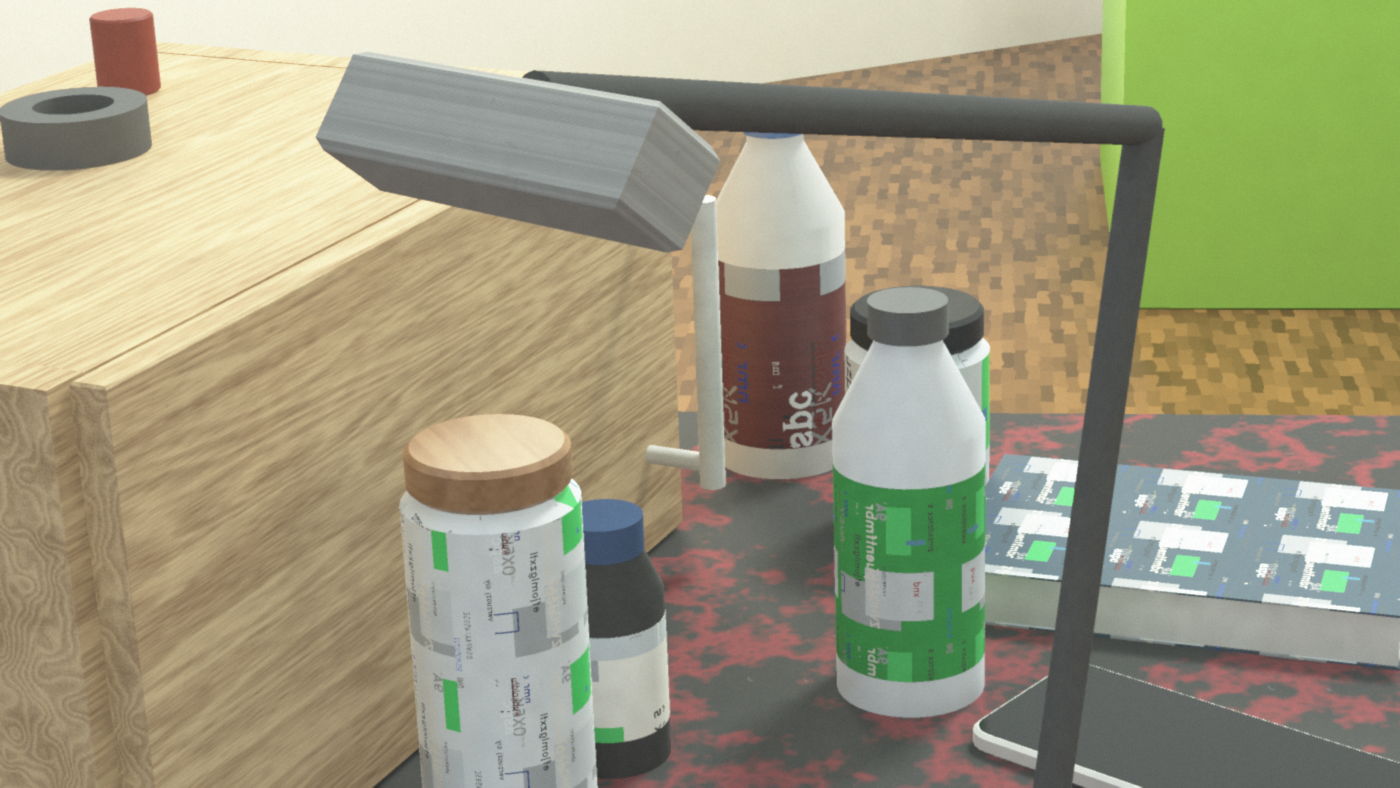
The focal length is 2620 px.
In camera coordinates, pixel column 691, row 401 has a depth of 123.2 inches.
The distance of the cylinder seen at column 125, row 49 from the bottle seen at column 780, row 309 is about 12.3 inches.
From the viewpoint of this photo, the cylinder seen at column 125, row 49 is 43.9 inches away.
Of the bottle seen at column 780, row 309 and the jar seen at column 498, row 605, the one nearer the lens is the jar.
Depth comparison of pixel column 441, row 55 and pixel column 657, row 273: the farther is pixel column 441, row 55.
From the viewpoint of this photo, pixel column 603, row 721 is 37.5 inches away.
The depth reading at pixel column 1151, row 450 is 48.9 inches.
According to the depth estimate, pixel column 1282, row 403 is 120.2 inches from the camera.
